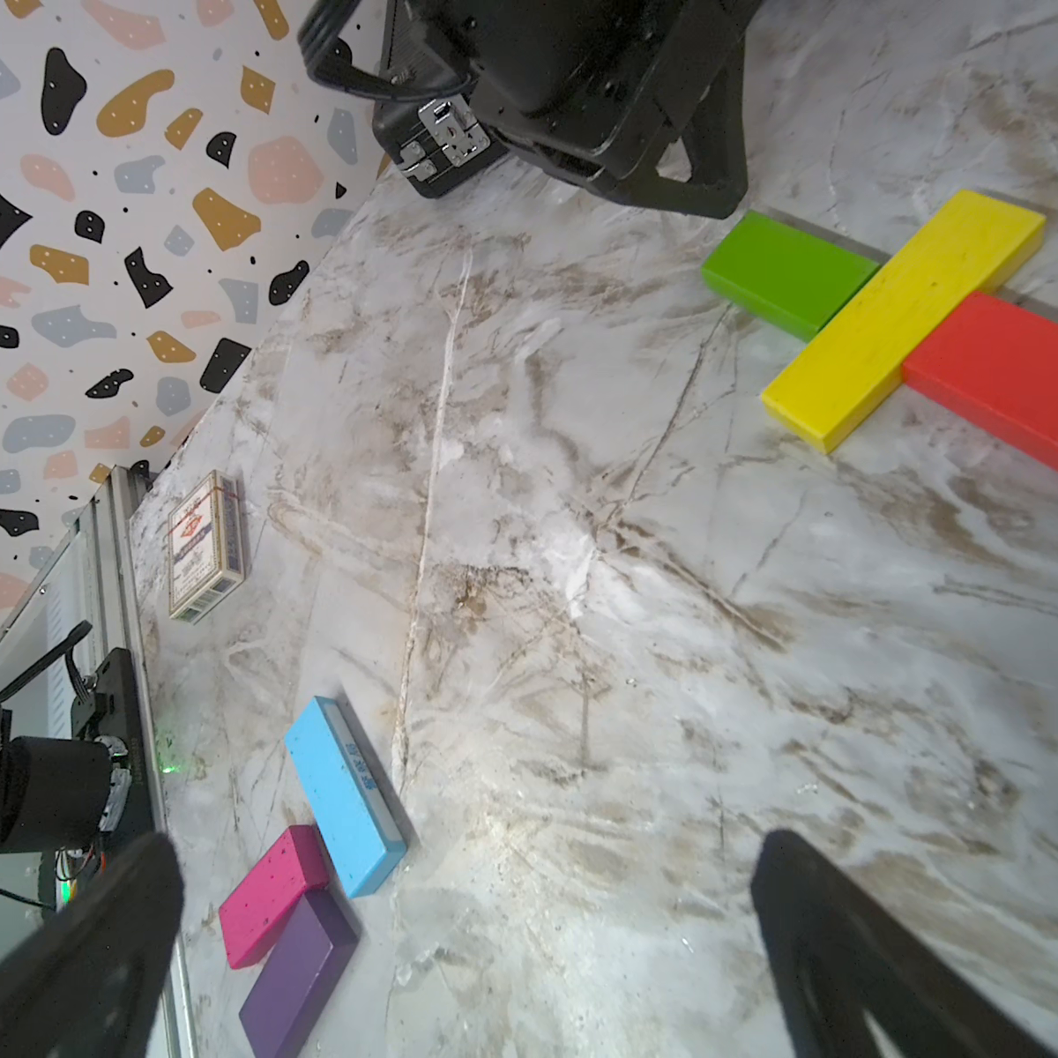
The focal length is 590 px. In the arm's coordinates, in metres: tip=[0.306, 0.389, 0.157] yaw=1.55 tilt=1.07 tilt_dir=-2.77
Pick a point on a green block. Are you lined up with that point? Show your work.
Green block: pixel (792, 277)
Going straight down, the gripper lands at: (712, 861)
Error right in the image ~ 0.068 m
Error up in the image ~ 0.186 m
Image right, in the arm's axes = (cos(yaw), sin(yaw)) = (cos(1.55), sin(1.55)) = (0.021, 1.000)
Image up, in the arm's axes = (-sin(yaw), cos(yaw)) = (-1.000, 0.021)
Move = error right * image right + error up * image up = 0.068 * (0.021, 1.000) + 0.186 * (-1.000, 0.021) = (-0.185, 0.072) m
New position = tip + move = (0.306, 0.389) + (-0.185, 0.072) = (0.121, 0.461) m
Distance to move = sqrt((-0.185)**2 + 0.072**2) = 0.199 m
Lined up (within 0.02 m)? 0.199 >= 0.02, so no
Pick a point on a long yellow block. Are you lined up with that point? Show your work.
Long yellow block: pixel (973, 244)
Going straight down, the gripper lands at: (712, 861)
Error right in the image ~ 0.119 m
Error up in the image ~ 0.169 m
Image right, in the arm's axes = (cos(yaw), sin(yaw)) = (cos(1.55), sin(1.55)) = (0.021, 1.000)
Image up, in the arm's axes = (-sin(yaw), cos(yaw)) = (-1.000, 0.021)
Move = error right * image right + error up * image up = 0.119 * (0.021, 1.000) + 0.169 * (-1.000, 0.021) = (-0.167, 0.123) m
New position = tip + move = (0.306, 0.389) + (-0.167, 0.123) = (0.139, 0.512) m
Distance to move = sqrt((-0.167)**2 + 0.123**2) = 0.207 m
Lined up (within 0.02 m)? 0.207 >= 0.02, so no
